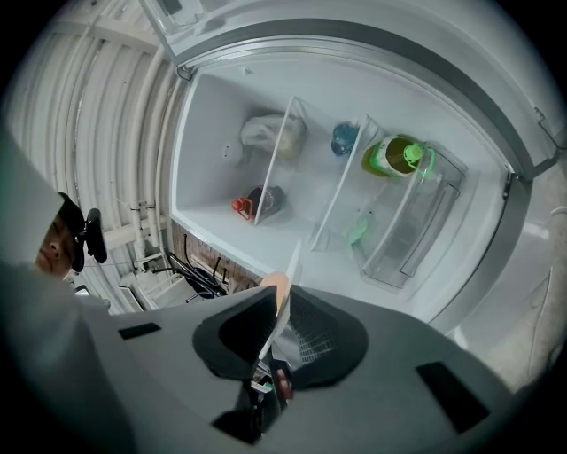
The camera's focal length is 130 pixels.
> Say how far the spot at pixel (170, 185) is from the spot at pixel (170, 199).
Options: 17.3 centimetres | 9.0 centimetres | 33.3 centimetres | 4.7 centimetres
4.7 centimetres
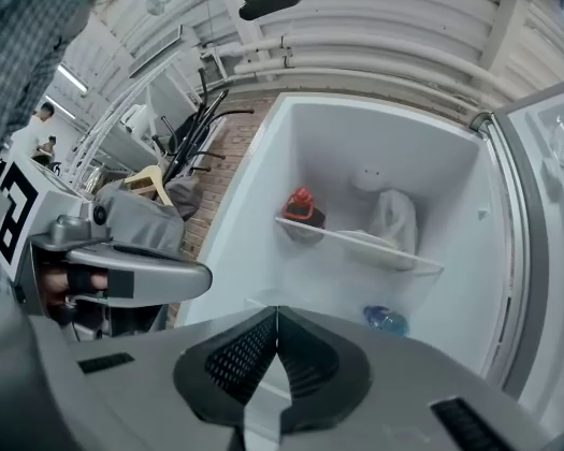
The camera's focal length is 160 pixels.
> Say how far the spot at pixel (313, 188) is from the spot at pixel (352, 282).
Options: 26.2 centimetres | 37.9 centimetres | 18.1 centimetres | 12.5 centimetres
37.9 centimetres
